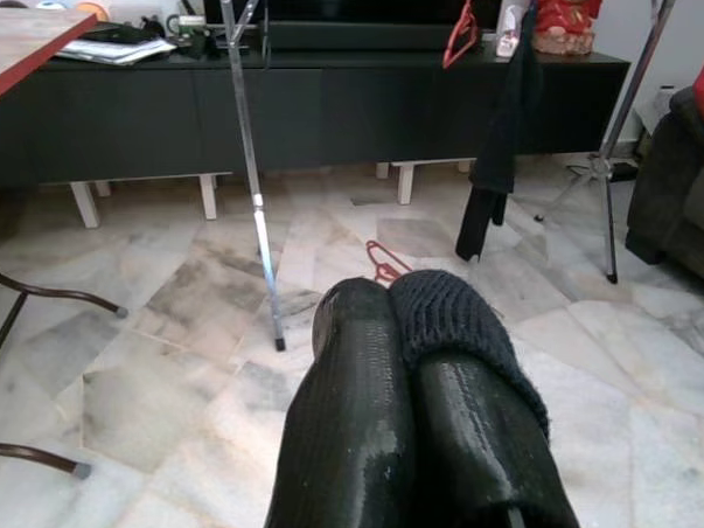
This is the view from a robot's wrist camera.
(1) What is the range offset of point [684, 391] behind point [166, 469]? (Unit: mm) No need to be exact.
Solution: 204
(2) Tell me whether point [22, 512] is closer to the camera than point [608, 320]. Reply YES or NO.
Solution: YES
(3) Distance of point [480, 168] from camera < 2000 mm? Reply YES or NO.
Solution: YES
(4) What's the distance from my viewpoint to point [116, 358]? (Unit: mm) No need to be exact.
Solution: 1113
